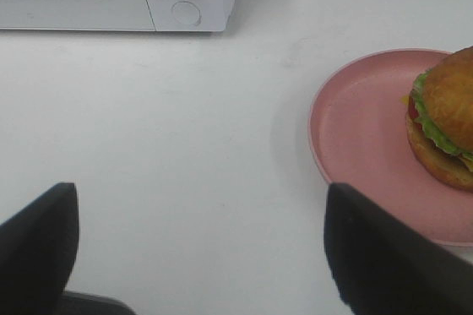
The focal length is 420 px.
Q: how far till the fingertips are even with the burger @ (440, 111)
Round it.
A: That'd be 20 centimeters.
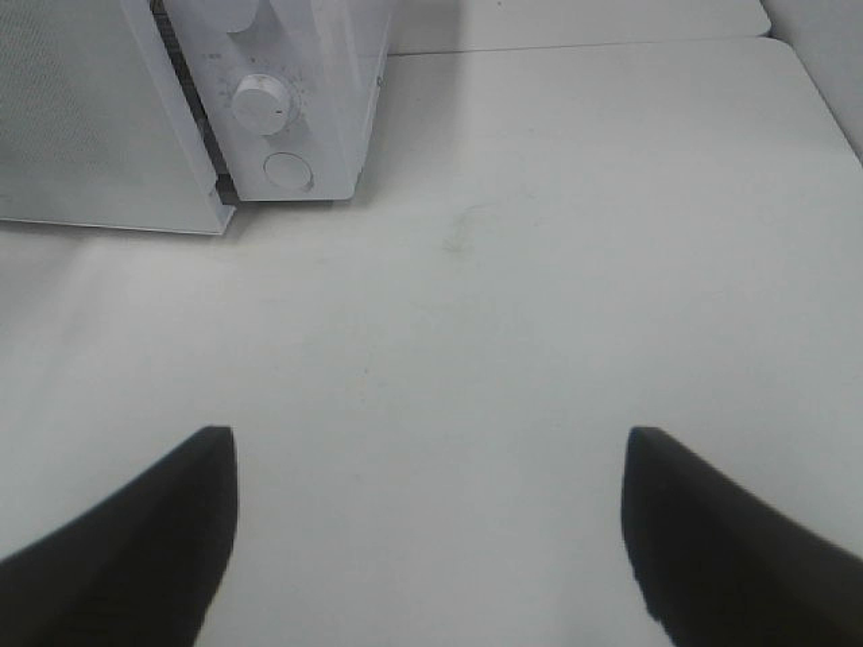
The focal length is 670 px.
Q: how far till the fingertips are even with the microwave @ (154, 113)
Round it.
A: That'd be 37 centimeters.
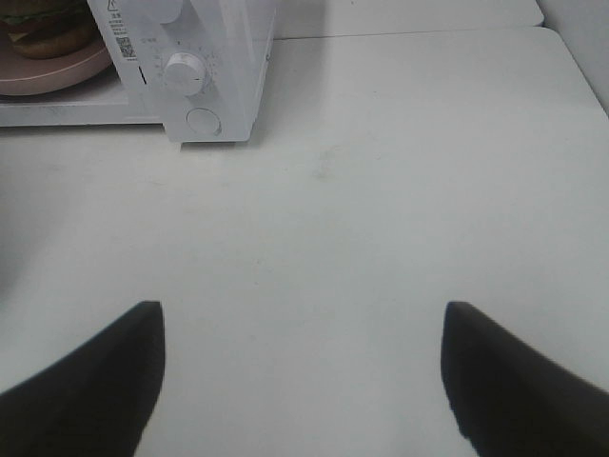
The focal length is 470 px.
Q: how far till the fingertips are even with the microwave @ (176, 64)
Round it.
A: That'd be 37 centimeters.
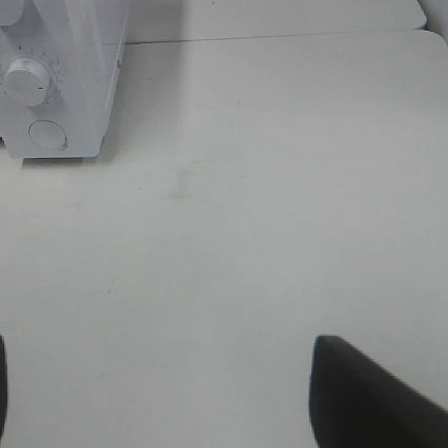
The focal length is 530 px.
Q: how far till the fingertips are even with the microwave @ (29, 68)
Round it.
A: That'd be 37 centimeters.
